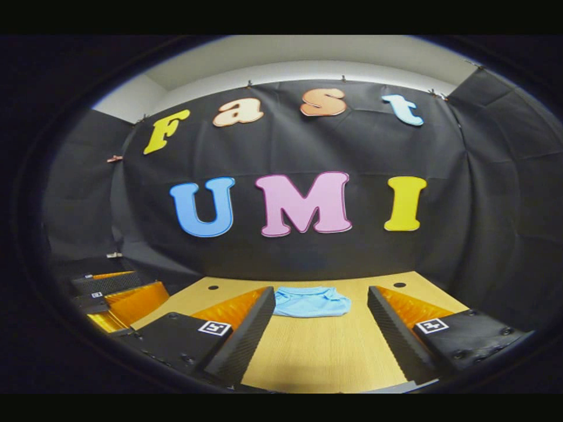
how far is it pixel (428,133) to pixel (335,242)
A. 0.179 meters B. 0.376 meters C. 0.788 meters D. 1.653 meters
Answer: C
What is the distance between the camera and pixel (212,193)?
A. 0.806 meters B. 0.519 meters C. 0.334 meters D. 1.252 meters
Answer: A
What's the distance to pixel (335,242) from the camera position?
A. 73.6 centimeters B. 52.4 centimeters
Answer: A
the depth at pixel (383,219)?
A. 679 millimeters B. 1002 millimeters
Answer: A
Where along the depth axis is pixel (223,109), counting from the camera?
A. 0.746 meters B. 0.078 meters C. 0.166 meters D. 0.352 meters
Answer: A
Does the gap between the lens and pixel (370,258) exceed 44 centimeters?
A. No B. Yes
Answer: B
